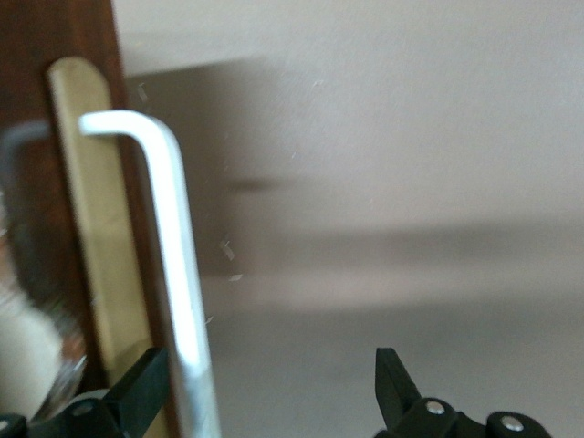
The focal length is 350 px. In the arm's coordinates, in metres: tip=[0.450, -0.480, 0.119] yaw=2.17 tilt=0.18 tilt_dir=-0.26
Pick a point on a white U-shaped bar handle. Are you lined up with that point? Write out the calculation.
White U-shaped bar handle: at (159, 145)
Going straight down, the gripper lands at: (303, 268)
Offset right in the image ≈ -0.039 m
Offset up in the image ≈ 0.097 m
Image right, in the arm's axes = (cos(yaw), sin(yaw)) = (cos(2.17), sin(2.17)) = (-0.564, 0.826)
Image up, in the arm's axes = (-sin(yaw), cos(yaw)) = (-0.826, -0.564)
Move = offset right × image right + offset up × image up = -0.039 × (-0.564, 0.826) + 0.097 × (-0.826, -0.564) = (-0.058, -0.087) m
New position = tip + move = (0.450, -0.480) + (-0.058, -0.087) = (0.392, -0.567) m
Length of the move = √((-0.058)² + (-0.087)²) = 0.105 m
Lined up (within 0.02 m)? 0.105 ≥ 0.02, so no
